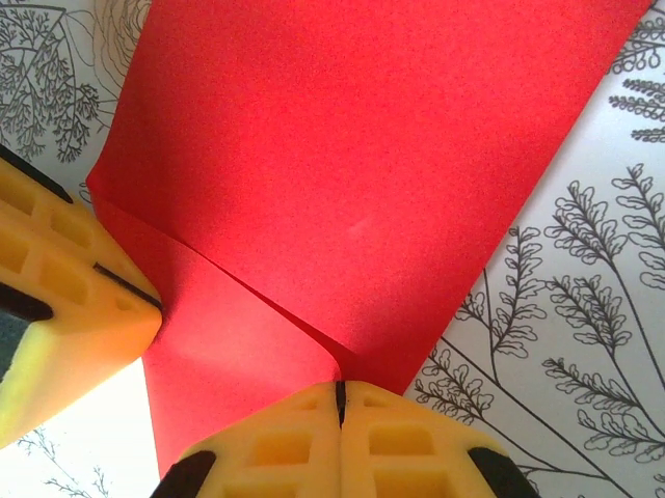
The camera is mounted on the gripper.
**Question:** Give the depth of the spot at pixel (130, 379) relative to the camera.
**Answer:** approximately 11.5 centimeters

**Question:** What's the distance from my viewpoint to the spot at pixel (448, 182)?
**Answer:** approximately 8.2 centimeters

**Question:** Compute the depth of the spot at pixel (53, 145) in camera coordinates.
**Answer:** approximately 11.4 centimeters

**Question:** Quick one: depth of the spot at pixel (319, 264)?
**Answer:** approximately 9.3 centimeters

**Question:** Please tell me the depth of the spot at pixel (324, 23) as seen from the camera.
**Answer:** approximately 8.6 centimeters

